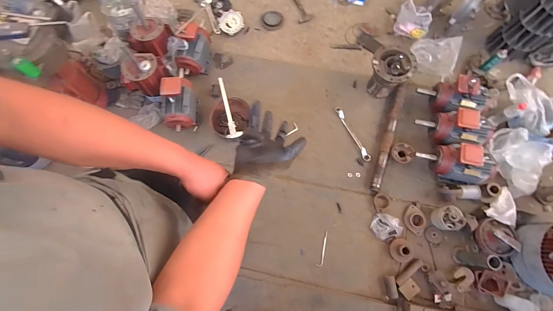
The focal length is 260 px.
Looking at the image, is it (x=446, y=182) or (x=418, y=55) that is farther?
(x=418, y=55)

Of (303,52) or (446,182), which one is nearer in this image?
(446,182)

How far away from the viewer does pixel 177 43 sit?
153.4 centimetres

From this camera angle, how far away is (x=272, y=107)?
5.240ft

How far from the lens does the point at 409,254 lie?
1350mm

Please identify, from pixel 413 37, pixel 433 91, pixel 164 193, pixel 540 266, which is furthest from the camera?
pixel 413 37

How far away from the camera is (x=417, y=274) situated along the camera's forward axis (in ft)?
4.372

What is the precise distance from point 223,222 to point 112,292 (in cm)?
19.4

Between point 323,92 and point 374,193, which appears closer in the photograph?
point 374,193

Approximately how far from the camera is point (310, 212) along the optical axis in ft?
4.645

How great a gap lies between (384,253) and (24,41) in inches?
75.22

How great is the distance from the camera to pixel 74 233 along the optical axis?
0.283 meters

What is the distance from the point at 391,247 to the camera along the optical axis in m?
1.372

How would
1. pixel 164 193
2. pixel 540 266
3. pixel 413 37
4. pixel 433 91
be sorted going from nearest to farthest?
1. pixel 164 193
2. pixel 540 266
3. pixel 433 91
4. pixel 413 37

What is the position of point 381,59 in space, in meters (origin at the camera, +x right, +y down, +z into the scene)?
(0.582, -0.532, 1.447)

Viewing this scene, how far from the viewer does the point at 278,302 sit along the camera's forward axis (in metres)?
1.292

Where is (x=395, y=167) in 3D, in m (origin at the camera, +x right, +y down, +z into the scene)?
(0.682, 0.067, 1.498)

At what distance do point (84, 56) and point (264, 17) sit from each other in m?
1.121

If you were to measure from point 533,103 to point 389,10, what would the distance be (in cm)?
106.0

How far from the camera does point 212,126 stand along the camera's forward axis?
152.9 centimetres

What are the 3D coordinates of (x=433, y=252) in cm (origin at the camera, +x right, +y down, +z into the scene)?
(80.5, 49.9, 134.2)

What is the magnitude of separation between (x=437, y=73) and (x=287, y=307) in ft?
5.376

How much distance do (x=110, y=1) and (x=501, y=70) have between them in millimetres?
2421
